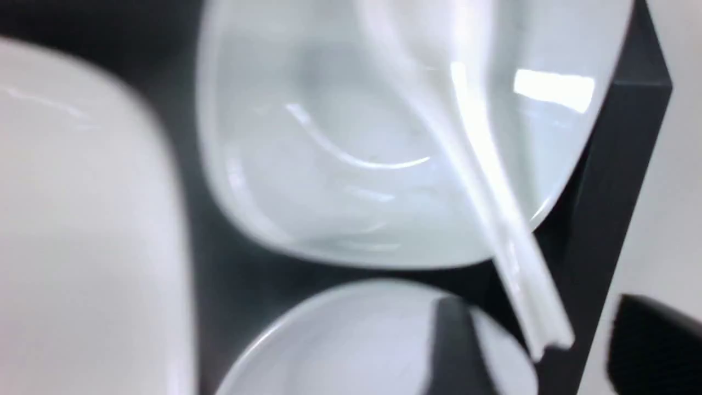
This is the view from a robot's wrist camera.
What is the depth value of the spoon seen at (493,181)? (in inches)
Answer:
7.4 in, roughly.
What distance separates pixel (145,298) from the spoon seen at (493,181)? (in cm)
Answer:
They're about 14.3 cm apart.
